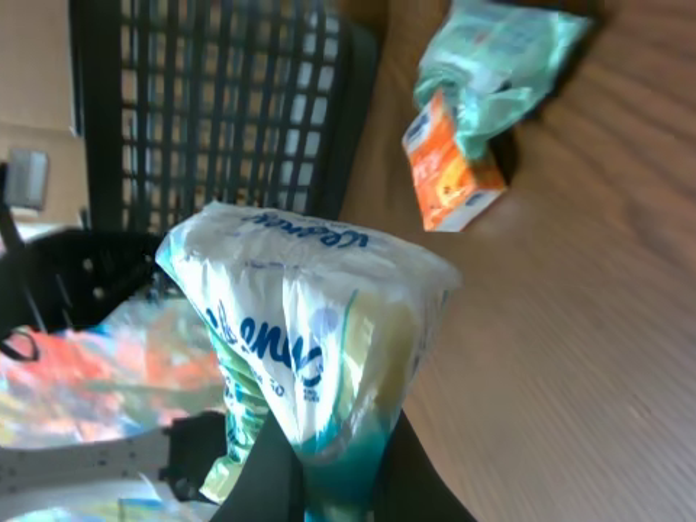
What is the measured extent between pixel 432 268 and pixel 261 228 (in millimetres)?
32

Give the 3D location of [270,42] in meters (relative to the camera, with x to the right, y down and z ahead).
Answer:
(-0.073, -0.204, 0.434)

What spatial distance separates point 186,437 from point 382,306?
50.6cm

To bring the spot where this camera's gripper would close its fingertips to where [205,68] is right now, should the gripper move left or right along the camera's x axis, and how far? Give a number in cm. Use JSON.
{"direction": "left", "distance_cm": 12.7}

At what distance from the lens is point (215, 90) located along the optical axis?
438 mm

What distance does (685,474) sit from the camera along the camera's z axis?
161 millimetres

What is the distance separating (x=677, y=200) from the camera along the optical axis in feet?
0.561

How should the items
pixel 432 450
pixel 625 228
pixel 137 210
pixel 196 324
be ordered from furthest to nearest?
pixel 196 324 > pixel 137 210 > pixel 432 450 > pixel 625 228

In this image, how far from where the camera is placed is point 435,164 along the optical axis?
0.274 meters

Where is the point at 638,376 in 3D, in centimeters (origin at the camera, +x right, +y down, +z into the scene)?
(10.8, 4.3, 18.0)

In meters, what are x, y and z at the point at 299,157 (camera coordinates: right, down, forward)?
(-0.053, -0.111, 0.502)

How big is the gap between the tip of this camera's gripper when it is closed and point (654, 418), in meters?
0.140

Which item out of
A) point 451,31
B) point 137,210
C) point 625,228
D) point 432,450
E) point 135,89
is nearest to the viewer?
point 625,228

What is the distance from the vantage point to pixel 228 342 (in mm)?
80

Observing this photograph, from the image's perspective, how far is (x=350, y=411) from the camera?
6.8 centimetres

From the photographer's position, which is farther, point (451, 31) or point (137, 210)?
point (137, 210)

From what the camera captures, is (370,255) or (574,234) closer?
(370,255)

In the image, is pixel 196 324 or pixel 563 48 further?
pixel 196 324

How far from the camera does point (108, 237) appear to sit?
0.320 meters

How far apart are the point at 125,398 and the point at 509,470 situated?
1168 mm

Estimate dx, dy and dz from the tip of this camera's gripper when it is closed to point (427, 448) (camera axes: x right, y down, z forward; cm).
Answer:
(5.9, 9.3, 22.8)

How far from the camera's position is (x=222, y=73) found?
0.432 m

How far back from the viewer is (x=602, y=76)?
0.681 feet

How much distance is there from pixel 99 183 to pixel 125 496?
323mm

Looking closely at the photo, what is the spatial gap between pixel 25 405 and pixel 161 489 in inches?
35.41

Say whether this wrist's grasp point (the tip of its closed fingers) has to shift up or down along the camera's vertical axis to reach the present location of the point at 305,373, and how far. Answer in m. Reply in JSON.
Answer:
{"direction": "up", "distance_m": 0.017}

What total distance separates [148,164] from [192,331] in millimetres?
752
